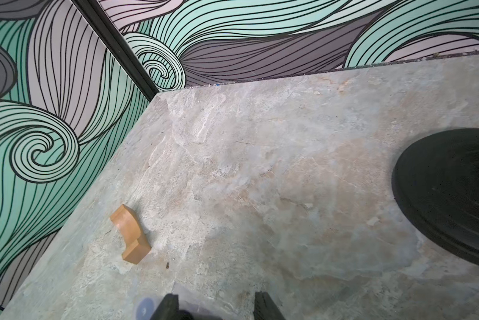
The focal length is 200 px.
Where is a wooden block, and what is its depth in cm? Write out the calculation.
Position in the image: (123, 217)
Endpoints: (117, 209), (140, 261)
Size in pixels = √((140 - 117)² + (261 - 209)²) = 57 px
Physical size ≈ 7.5 cm
Depth = focal length · physical size / size in pixels = 200 · 7.5 / 57 = 26.3 cm
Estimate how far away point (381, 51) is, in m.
0.272
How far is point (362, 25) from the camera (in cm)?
27.6
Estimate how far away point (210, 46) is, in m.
0.393
